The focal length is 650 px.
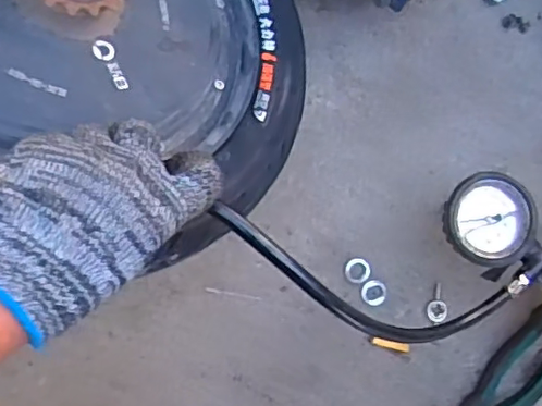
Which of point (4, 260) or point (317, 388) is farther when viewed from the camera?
point (317, 388)

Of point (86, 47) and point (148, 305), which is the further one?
point (148, 305)

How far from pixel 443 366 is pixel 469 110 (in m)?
0.233

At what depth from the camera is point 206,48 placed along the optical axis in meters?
0.458

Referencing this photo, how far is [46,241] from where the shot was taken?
12.47 inches

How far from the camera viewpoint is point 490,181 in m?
0.496

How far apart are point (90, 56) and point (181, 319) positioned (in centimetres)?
24.6

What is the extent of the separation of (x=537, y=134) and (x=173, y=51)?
1.084ft

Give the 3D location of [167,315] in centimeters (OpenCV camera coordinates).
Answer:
(-8.6, 9.5, 56.5)

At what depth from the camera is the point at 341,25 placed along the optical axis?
22.34 inches

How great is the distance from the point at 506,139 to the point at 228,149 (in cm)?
26.9

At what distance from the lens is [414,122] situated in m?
0.573

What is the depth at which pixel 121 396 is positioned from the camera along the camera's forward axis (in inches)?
22.24

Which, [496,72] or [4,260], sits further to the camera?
[496,72]

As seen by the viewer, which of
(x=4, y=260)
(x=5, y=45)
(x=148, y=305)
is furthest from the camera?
(x=148, y=305)

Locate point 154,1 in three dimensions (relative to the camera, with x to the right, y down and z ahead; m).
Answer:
(-0.077, -0.136, 0.447)

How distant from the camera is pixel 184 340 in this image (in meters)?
0.569

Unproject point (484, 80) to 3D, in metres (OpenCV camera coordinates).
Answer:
(0.195, -0.112, 0.572)

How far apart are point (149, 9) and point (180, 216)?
0.550 feet

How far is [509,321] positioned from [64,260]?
0.420 meters

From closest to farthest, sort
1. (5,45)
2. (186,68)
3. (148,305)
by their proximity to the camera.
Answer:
(5,45) < (186,68) < (148,305)

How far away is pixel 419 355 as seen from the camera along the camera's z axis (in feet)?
1.881

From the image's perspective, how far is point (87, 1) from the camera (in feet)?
1.299
